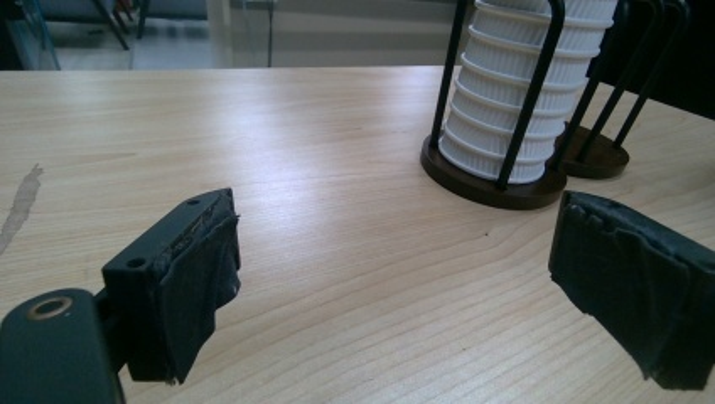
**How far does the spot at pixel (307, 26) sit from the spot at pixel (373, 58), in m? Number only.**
0.347

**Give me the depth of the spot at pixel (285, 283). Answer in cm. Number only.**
16.9

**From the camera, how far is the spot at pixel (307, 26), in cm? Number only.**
146.0

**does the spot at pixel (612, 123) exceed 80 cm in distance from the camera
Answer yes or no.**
no

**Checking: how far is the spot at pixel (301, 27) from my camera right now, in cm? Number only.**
145.1

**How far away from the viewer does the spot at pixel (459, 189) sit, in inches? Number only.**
9.8

